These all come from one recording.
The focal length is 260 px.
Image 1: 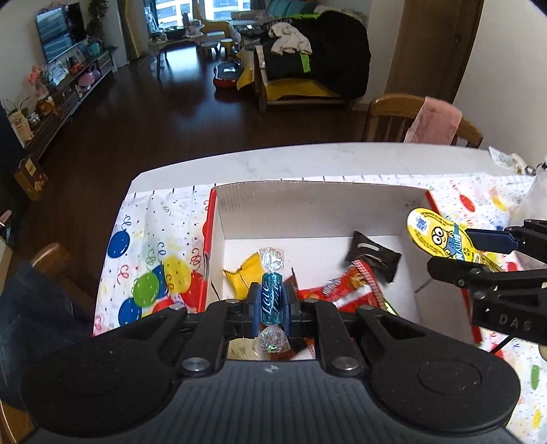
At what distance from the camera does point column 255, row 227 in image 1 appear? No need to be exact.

14 inches

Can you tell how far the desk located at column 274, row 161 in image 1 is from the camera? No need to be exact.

19 inches

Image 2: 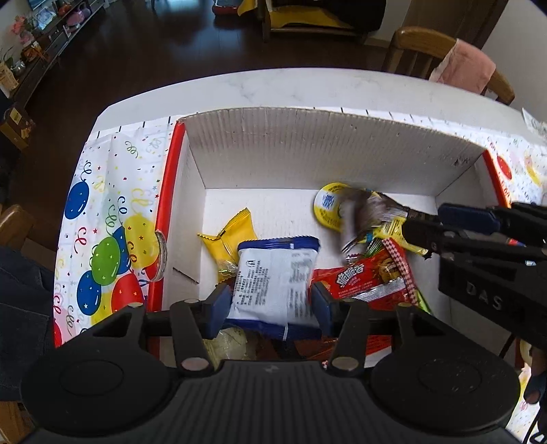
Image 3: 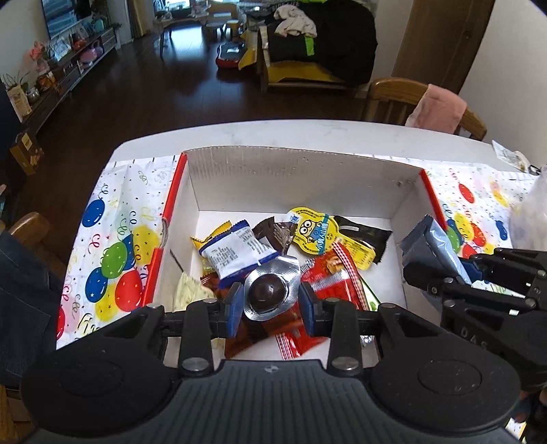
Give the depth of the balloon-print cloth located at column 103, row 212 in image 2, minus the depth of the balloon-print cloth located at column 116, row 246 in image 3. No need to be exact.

-2 inches

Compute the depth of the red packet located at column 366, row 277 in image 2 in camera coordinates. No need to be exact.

8 inches

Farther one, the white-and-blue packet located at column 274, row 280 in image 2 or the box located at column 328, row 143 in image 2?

The box

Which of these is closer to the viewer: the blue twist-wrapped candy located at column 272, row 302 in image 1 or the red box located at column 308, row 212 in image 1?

The blue twist-wrapped candy

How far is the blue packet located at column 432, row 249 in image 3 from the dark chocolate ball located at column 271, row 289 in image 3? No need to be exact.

5 inches

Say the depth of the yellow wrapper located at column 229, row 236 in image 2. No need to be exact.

9 inches

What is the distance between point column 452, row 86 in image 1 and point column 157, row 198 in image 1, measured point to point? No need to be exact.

115 inches

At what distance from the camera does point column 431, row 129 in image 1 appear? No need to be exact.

27 inches

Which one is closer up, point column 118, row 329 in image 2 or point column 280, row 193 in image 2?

Point column 118, row 329 in image 2

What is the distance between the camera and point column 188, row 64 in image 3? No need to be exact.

87 inches

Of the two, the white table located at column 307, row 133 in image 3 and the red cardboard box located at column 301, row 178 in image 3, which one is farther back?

The white table

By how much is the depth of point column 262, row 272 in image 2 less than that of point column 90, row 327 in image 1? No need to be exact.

10 inches

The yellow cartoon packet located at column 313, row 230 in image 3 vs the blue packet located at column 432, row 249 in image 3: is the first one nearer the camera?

No

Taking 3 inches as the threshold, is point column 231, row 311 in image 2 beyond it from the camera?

Yes

